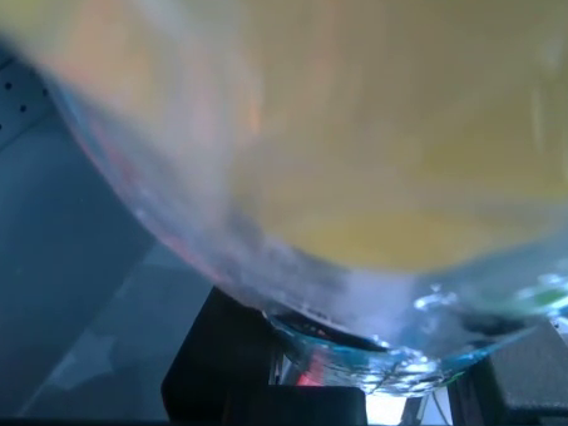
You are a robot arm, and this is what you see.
Camera-to-surface at x=65, y=248 range, in cm? Round it. Number only.
31
Find the distance between the surface at x=126, y=361 and the camera. Use cm. Round it. Number only.
27
What depth would a depth sensor at the camera report for the surface at x=24, y=394, in cm? Round it. Number only.
26
The surface at x=43, y=374 further away than the surface at x=159, y=285?
No
What's the camera's distance to the surface at x=148, y=280, in cm? Round it. Number only.
30
How far away from the viewer does the surface at x=77, y=348 sit, in cm? Round it. Number only.
27
